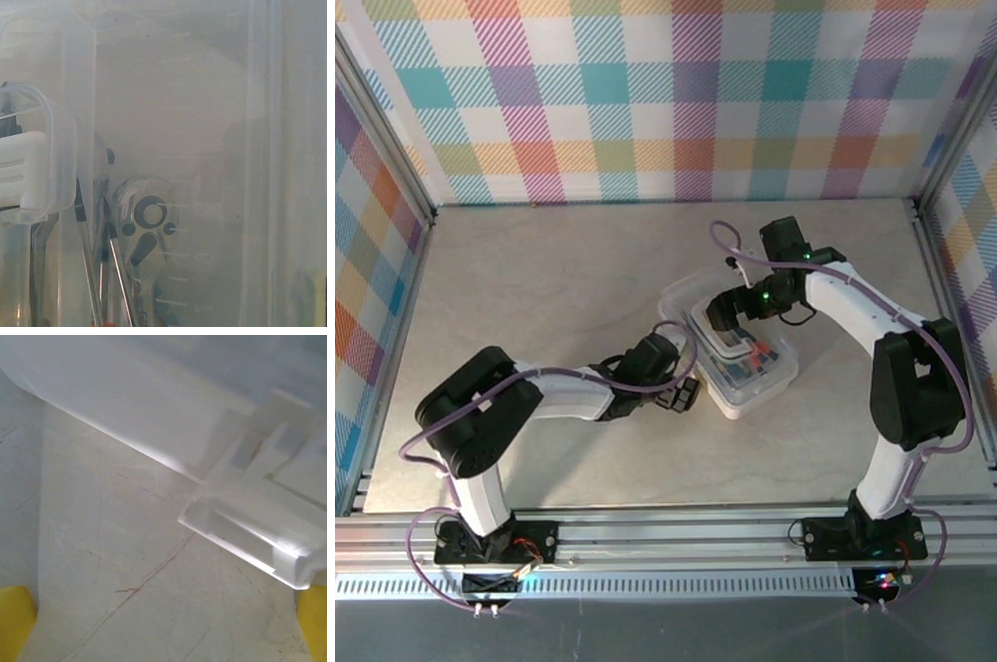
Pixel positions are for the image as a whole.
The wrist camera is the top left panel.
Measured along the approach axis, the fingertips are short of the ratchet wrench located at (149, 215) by 0.072 m.
